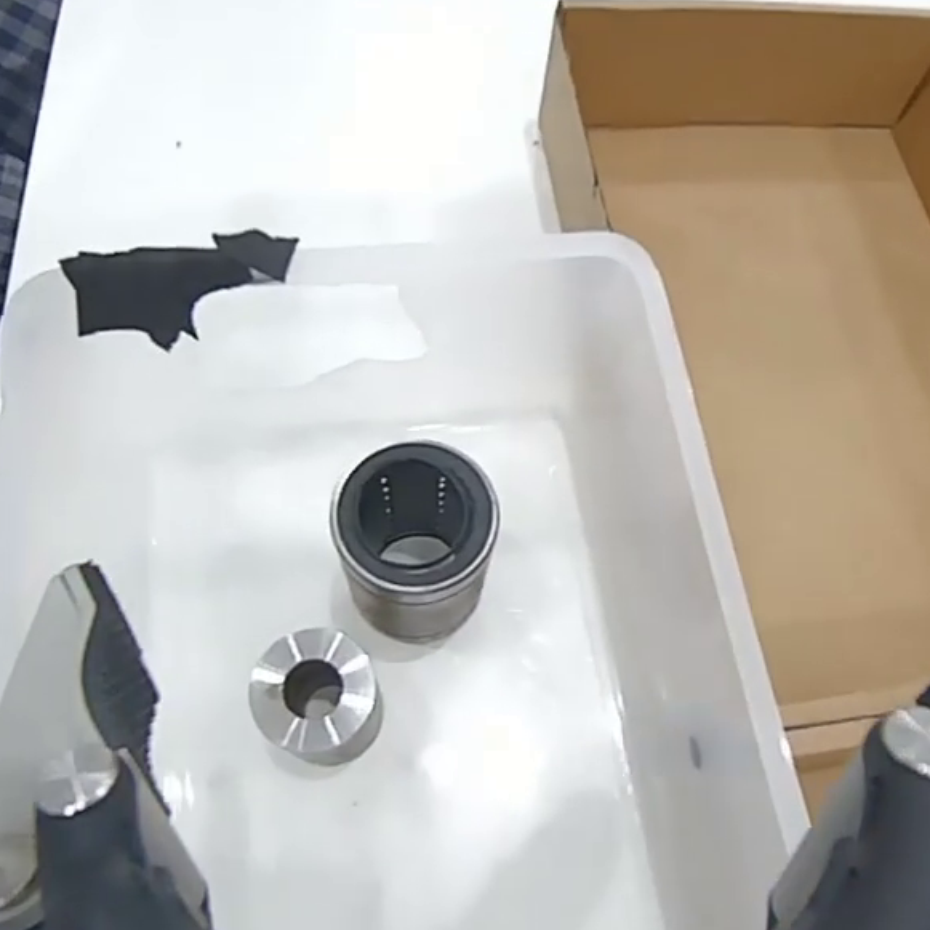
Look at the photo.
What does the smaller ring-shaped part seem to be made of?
It seems to be made of shiny, silver-coloured metal.
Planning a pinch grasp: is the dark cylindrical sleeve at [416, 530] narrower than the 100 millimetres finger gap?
Yes.
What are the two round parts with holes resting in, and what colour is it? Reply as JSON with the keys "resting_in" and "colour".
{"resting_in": "plastic bin", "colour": "white"}
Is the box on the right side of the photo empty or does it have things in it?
The part of the box that can be seen is empty.
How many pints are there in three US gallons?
There are 24 US pints in three US gallons.
